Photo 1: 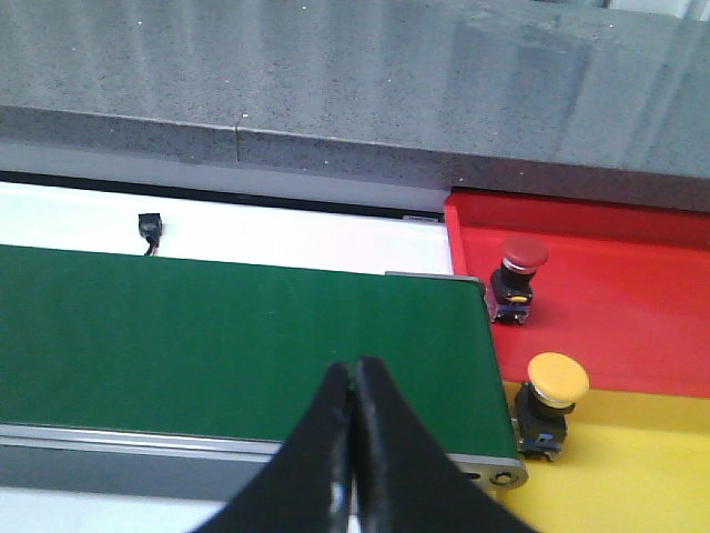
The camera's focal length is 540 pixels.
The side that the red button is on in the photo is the right.
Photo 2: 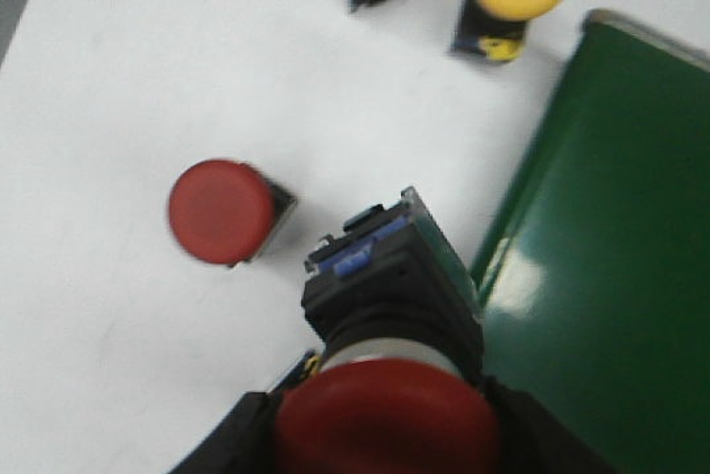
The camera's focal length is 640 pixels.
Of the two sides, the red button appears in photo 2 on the left.
